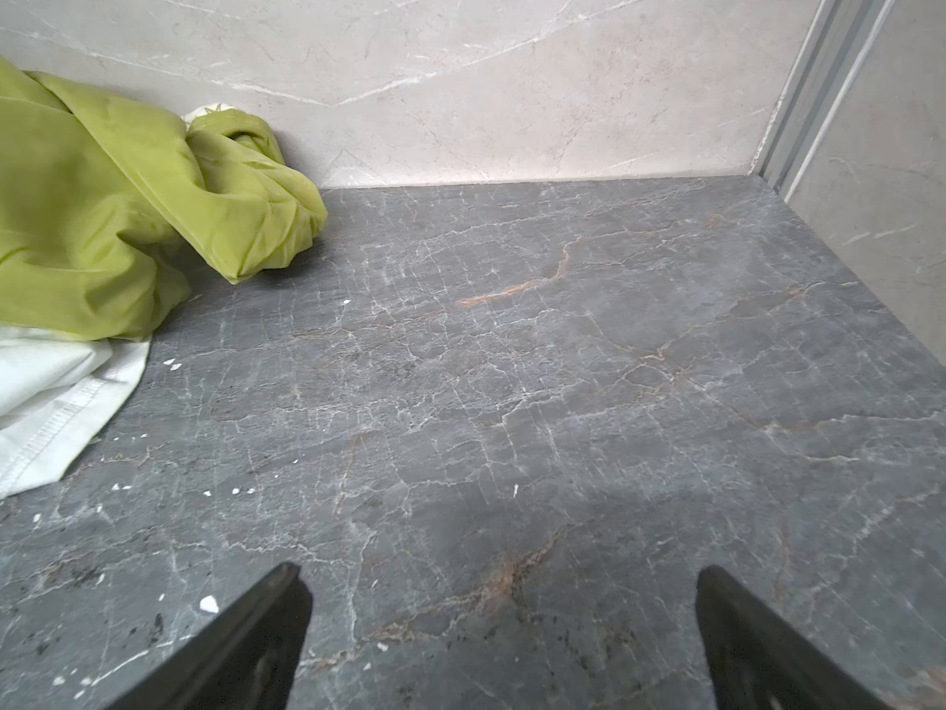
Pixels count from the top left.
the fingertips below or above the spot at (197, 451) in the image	Below
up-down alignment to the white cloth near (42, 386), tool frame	2.1 cm down
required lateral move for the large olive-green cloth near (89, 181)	Left
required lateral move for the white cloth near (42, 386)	Left
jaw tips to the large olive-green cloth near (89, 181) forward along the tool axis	19.1 cm
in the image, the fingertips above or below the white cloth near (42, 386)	Below
